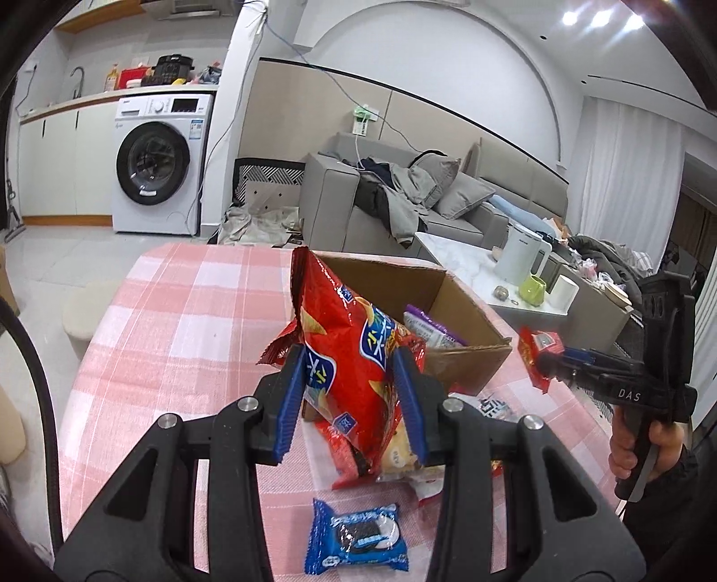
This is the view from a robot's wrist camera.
- What distance separates the surface at (450, 401) from the camera?
- 7.7 centimetres
- Relative to the camera, is the surface at (289, 104) farther off than the surface at (414, 270)? (Y/N)
- Y
- Measure the surface at (572, 324) to the surface at (341, 114), straight line.
- 255.8 centimetres
- depth of the surface at (357, 240)
- 209.9 centimetres
- Checking: how far is the surface at (572, 324) from my camera right now?
- 114.8 centimetres
- From the camera, how far is the surface at (324, 292)?
- 12.5 centimetres
- How far do you reckon the surface at (450, 401) is from the surface at (324, 292)?
- 7.3 centimetres
- depth of the surface at (341, 114)
- 232.5 centimetres
